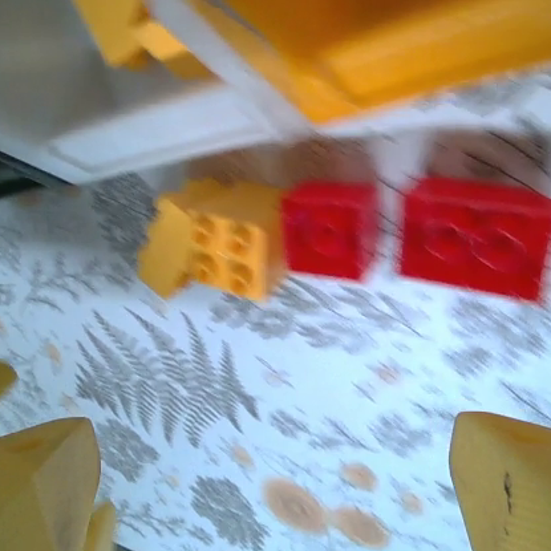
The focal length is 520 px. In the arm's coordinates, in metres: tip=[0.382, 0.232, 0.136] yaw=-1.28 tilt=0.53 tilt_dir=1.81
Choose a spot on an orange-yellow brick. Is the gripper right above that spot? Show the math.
Orange-yellow brick: pixel (239, 255)
Spot straight below the gripper: (422, 243)
Offset right in the image ~ -0.061 m
Offset up in the image ~ -0.011 m
Image right, in the arm's axes = (cos(yaw), sin(yaw)) = (cos(-1.28), sin(-1.28)) = (0.287, -0.958)
Image up, in the arm's axes = (-sin(yaw), cos(yaw)) = (0.958, 0.287)
Move = offset right * image right + offset up * image up = -0.061 * (0.287, -0.958) + (-0.011) * (0.958, 0.287) = (-0.028, 0.055) m
Goal = tip + move = (0.382, 0.232) + (-0.028, 0.055) = (0.354, 0.287) m
Length of the move = sqrt((-0.028)**2 + 0.055**2) = 0.062 m
Lined up (within 0.02 m)? 0.062 >= 0.02, so no
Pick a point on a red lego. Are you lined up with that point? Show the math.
Red lego: pixel (478, 235)
Spot straight below the gripper: (422, 243)
Offset right in the image ~ 0.017 m
Offset up in the image ~ 0.005 m
Image right, in the arm's axes = (cos(yaw), sin(yaw)) = (cos(-1.28), sin(-1.28)) = (0.287, -0.958)
Image up, in the arm's axes = (-sin(yaw), cos(yaw)) = (0.958, 0.287)
Move = offset right * image right + offset up * image up = 0.017 * (0.287, -0.958) + 0.005 * (0.958, 0.287) = (0.010, -0.015) m
Goal = tip + move = (0.382, 0.232) + (0.010, -0.015) = (0.392, 0.217) m
Length of the move = sqrt(0.010**2 + (-0.015)**2) = 0.018 m
Lined up (within 0.02 m)? 0.018 < 0.02, so yes
